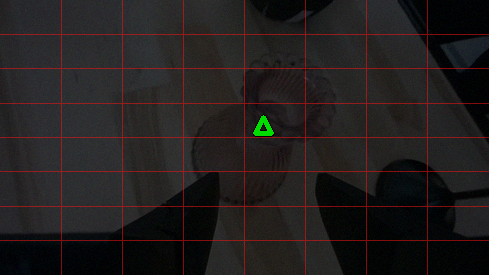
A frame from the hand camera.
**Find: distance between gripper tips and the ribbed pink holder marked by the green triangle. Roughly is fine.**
About 0.03 metres.

